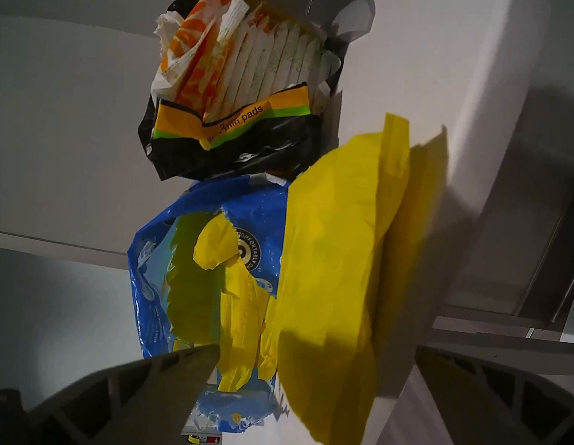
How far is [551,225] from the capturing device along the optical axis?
3.117 feet

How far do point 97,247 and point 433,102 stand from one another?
0.792m

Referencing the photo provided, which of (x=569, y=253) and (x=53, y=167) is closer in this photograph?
(x=53, y=167)

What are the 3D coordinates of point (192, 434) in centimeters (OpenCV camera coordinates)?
(-87.3, 189.0, 295.9)

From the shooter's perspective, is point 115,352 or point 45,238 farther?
point 115,352

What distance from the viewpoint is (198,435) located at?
2.975 metres

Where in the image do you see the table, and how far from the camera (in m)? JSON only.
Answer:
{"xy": [445, 43], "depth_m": 0.112}

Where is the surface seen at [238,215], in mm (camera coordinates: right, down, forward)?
(-28, -4, 207)

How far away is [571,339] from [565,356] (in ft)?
1.433

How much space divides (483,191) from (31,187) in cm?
83.9

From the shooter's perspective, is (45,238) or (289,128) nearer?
(289,128)

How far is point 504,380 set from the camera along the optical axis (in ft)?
0.243

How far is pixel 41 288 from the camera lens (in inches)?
89.56

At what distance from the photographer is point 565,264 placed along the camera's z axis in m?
0.961

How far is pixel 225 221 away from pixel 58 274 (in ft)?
8.386

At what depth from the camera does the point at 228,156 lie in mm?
210

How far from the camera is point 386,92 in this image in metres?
0.152

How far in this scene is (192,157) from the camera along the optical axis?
20.0 cm
